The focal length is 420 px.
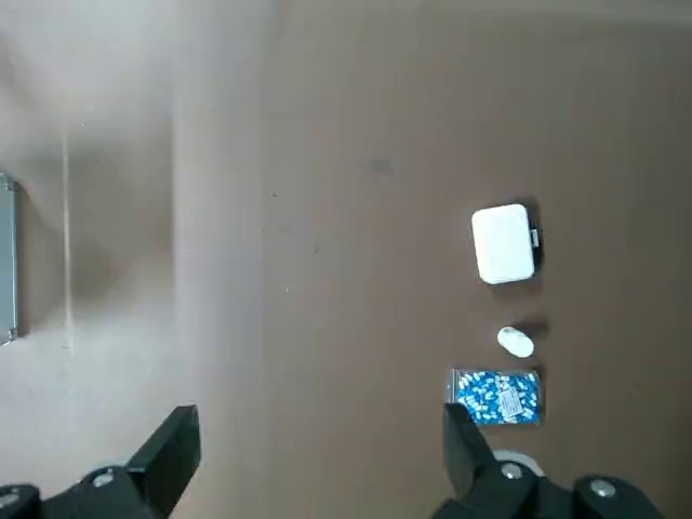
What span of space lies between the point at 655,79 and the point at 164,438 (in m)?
0.769

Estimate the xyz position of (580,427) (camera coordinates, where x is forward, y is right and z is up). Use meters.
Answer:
(0.647, 0.363, -0.259)

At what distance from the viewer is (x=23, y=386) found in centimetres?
64.0

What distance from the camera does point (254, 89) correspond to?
606 millimetres

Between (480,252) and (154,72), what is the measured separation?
0.541m

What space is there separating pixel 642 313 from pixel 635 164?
22.4 cm

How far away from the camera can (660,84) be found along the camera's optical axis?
0.608 meters

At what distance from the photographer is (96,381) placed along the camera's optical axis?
0.639 metres

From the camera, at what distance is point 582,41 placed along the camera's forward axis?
0.603 meters

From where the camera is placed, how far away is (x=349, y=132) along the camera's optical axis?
2.006 ft

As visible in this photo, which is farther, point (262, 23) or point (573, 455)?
point (573, 455)

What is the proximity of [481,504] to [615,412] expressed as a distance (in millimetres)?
711

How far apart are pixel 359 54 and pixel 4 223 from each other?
1.857 feet

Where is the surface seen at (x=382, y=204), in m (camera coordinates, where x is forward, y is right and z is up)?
(0.620, 0.051, 0.083)

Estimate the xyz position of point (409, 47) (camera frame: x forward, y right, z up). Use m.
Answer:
(0.603, 0.089, 0.311)

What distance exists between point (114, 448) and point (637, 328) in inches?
32.67

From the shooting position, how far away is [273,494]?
65.4 centimetres

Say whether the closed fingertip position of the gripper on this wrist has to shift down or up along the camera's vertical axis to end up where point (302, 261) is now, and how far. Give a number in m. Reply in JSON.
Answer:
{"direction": "up", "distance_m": 0.055}

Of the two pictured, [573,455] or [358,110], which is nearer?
[358,110]

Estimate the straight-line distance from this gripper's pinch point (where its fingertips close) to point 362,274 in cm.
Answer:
47.4

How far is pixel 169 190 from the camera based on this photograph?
0.617m

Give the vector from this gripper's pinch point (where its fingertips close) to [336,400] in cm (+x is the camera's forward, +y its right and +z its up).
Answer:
(48.7, -0.8, -15.9)

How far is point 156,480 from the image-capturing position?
0.359 ft

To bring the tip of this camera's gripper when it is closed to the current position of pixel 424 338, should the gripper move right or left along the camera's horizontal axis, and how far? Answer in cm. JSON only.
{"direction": "right", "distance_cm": 12.5}
